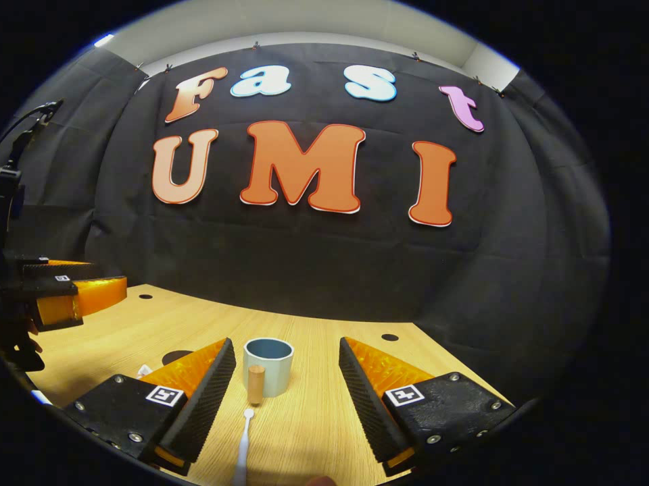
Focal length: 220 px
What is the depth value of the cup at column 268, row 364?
9.5 in
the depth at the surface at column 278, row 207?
24.8 in
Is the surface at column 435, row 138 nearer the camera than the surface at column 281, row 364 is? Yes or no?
no
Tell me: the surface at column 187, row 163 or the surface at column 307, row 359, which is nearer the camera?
the surface at column 307, row 359
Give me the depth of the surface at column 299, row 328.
21.5 in
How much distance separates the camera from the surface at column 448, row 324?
26.0 in
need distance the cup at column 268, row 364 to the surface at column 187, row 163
29.6 in
